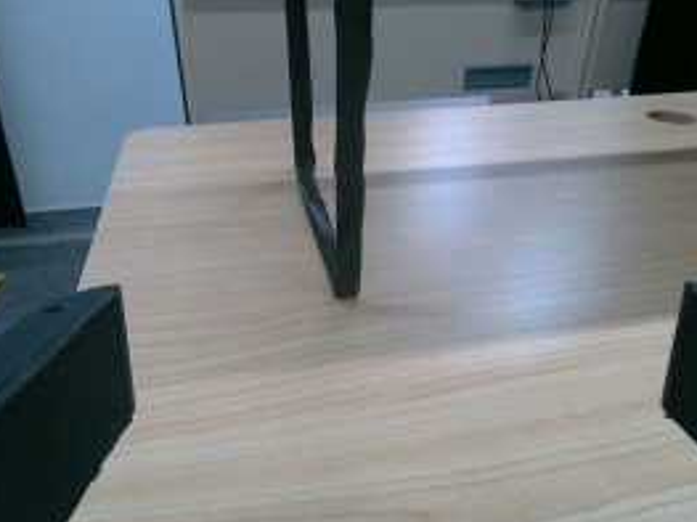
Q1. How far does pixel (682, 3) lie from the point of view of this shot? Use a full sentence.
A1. The camera's distance to pixel (682, 3) comes out to 1.50 meters.

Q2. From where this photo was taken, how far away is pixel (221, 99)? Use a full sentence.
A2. Seen from the camera, pixel (221, 99) lies at a depth of 1.62 meters.

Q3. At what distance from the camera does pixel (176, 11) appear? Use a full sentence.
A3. The distance between the lens and pixel (176, 11) is 1.49 meters.

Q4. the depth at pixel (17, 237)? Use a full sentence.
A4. Relative to the camera, pixel (17, 237) sits at a depth of 1.69 meters.

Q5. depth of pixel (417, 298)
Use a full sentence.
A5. Pixel (417, 298) has a depth from the camera of 0.32 meters.

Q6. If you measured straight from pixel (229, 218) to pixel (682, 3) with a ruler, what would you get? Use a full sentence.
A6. Going straight from pixel (229, 218) to pixel (682, 3) covers 1.57 meters.

